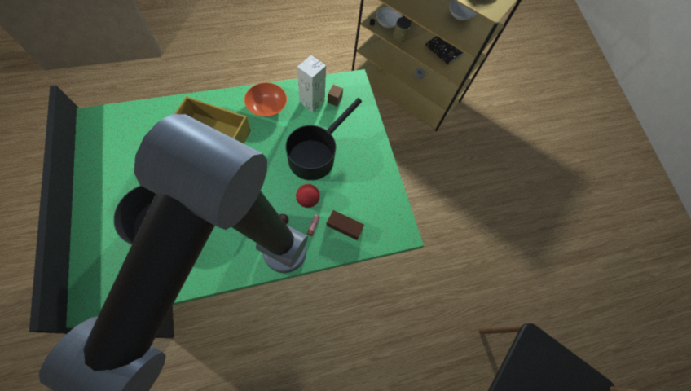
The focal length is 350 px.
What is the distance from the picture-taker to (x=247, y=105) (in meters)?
1.30

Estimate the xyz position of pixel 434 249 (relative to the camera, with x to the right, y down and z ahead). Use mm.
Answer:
(521, 316, 2049)

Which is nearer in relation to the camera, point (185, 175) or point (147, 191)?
point (185, 175)

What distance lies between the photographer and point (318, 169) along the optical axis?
116.1 centimetres

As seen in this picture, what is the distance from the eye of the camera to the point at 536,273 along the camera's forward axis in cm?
204.3

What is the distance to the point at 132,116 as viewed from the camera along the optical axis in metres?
1.28

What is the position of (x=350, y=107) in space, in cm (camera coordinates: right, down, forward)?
(1.9, -31.0, 123.2)

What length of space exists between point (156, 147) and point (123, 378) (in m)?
0.32

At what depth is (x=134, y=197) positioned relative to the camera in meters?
1.08

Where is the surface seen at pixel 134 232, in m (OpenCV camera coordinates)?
(-0.668, 0.118, 1.113)

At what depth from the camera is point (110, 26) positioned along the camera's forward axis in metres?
2.15

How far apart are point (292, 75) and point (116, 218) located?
1.73 m

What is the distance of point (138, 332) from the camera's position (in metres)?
0.46

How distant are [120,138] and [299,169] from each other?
25.86 inches

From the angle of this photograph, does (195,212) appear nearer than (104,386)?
Yes

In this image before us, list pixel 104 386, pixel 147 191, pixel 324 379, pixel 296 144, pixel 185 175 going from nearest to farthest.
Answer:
pixel 185 175
pixel 104 386
pixel 147 191
pixel 296 144
pixel 324 379

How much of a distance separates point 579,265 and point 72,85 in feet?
11.06

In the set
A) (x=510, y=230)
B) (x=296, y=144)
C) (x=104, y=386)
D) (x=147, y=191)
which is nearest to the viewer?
(x=104, y=386)

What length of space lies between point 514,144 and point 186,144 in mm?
2413

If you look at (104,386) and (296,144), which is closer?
(104,386)

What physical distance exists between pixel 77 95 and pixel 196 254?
2474mm

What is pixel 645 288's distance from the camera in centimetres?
206.0

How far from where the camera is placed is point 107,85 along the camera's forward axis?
7.571 feet
